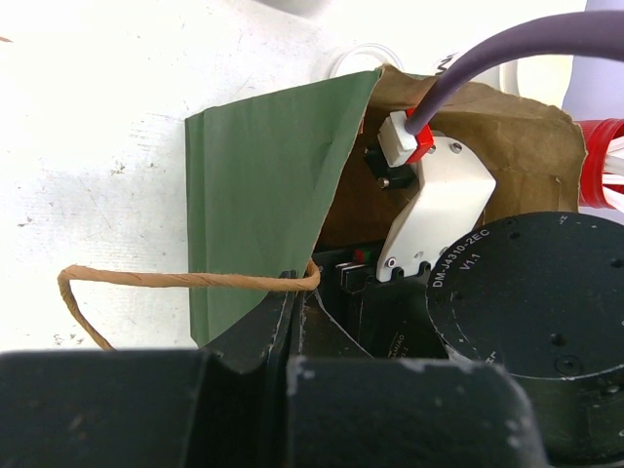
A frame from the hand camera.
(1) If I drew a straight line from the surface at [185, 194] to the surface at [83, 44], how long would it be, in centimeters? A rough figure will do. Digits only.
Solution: 14
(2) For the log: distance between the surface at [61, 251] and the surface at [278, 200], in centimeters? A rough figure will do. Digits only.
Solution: 23
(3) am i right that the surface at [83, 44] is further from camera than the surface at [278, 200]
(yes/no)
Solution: Yes.
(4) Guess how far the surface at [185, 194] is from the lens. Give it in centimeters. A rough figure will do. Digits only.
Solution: 35
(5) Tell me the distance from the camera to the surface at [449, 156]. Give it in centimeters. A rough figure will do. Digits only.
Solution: 18
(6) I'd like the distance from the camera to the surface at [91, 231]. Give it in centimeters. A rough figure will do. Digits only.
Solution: 32
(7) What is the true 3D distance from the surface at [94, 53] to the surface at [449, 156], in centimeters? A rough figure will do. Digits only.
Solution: 28
